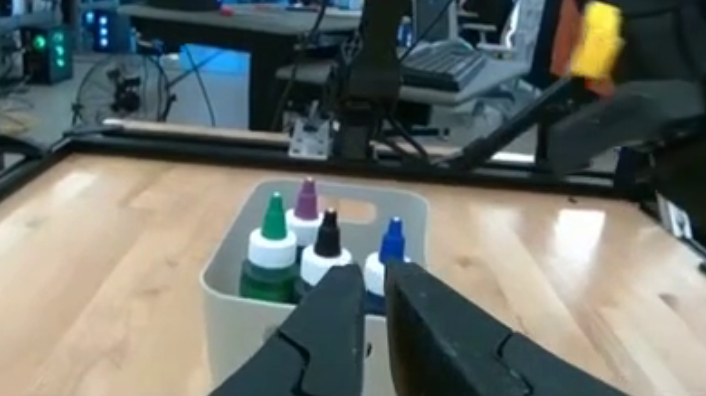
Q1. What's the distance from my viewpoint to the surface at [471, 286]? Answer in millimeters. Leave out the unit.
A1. 518

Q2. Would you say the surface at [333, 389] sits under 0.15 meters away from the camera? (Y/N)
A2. Y.

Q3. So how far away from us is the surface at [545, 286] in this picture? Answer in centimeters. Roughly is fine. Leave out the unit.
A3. 53

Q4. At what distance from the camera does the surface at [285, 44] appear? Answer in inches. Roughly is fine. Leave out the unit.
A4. 44

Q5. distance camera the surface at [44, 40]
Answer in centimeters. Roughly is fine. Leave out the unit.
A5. 424

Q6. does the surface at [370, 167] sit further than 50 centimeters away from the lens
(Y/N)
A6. Y.

